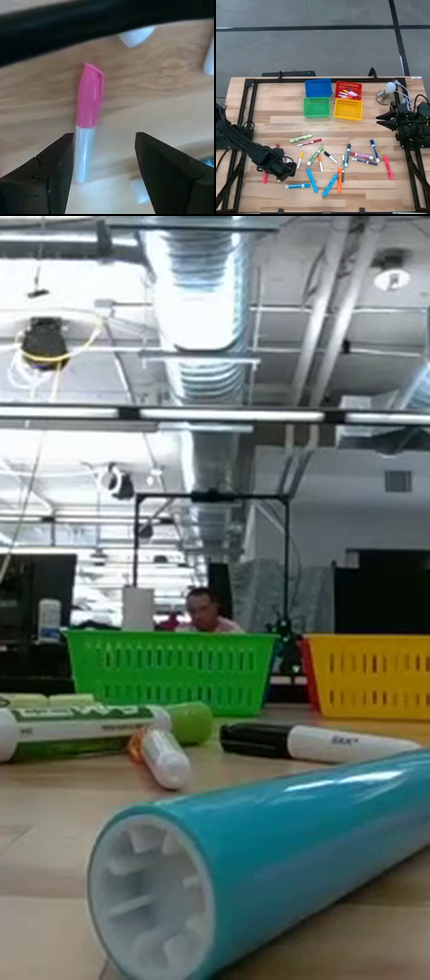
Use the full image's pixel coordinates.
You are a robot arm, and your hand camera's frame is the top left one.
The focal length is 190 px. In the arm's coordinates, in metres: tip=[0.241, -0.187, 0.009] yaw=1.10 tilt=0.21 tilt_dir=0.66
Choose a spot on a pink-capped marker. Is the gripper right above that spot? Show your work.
Pink-capped marker: at (88, 101)
Where the gripper would land: (98, 124)
Error right in the image ≈ -0.007 m
Error up in the image ≈ 0.019 m
Image right, in the arm's axes = (cos(yaw), sin(yaw)) = (cos(1.10), sin(1.10)) = (0.454, 0.891)
Image up, in the arm's axes = (-sin(yaw), cos(yaw)) = (-0.891, 0.454)
Move = error right × image right + error up × image up = -0.007 × (0.454, 0.891) + 0.019 × (-0.891, 0.454) = (-0.020, 0.002) m
Goal = tip + move = (0.241, -0.187) + (-0.020, 0.002) = (0.221, -0.185) m
Length of the move = √((-0.020)² + 0.002²) = 0.02010 m
Lined up (within 0.02 m)? 0.02010 ≥ 0.02, so no
